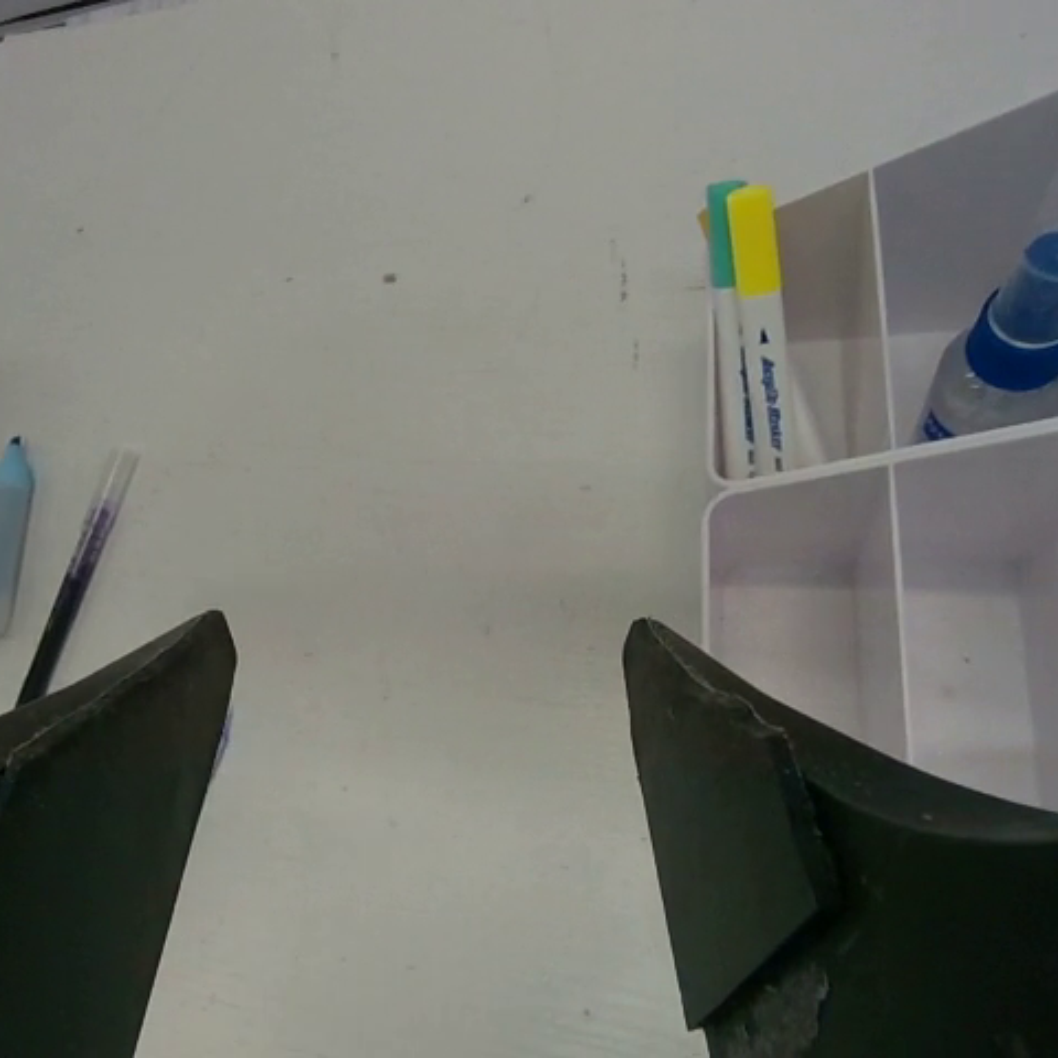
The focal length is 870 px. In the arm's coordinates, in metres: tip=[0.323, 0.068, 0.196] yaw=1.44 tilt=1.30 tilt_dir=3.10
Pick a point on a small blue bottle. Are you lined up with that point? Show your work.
Small blue bottle: at (999, 373)
Where the gripper would land if lowered vertically: (601, 774)
Gap right in the picture ≈ 0.121 m
Gap up in the picture ≈ 0.078 m
Picture right, in the arm's axes = (cos(yaw), sin(yaw)) = (cos(1.44), sin(1.44)) = (0.130, 0.991)
Picture up, in the arm's axes = (-sin(yaw), cos(yaw)) = (-0.991, 0.130)
Move = gap right × picture right + gap up × picture up = 0.121 × (0.130, 0.991) + 0.078 × (-0.991, 0.130) = (-0.062, 0.130) m
Target = tip + move = (0.323, 0.068) + (-0.062, 0.130) = (0.261, 0.198) m
Distance to move = √((-0.062)² + 0.130²) = 0.144 m
Lined up (within 0.02 m)? 0.144 ≥ 0.02, so no
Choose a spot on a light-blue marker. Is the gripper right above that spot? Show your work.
Light-blue marker: at (5, 512)
Where the gripper would land if lowered vertically: (601, 774)
Gap right in the picture ≈ -0.281 m
Gap up in the picture ≈ 0.130 m
Picture right, in the arm's axes = (cos(yaw), sin(yaw)) = (cos(1.44), sin(1.44)) = (0.130, 0.991)
Picture up, in the arm's axes = (-sin(yaw), cos(yaw)) = (-0.991, 0.130)
Move = gap right × picture right + gap up × picture up = -0.281 × (0.130, 0.991) + 0.130 × (-0.991, 0.130) = (-0.165, -0.262) m
Target = tip + move = (0.323, 0.068) + (-0.165, -0.262) = (0.158, -0.194) m
Distance to move = √((-0.165)² + (-0.262)²) = 0.310 m
Lined up (within 0.02 m)? 0.310 ≥ 0.02, so no
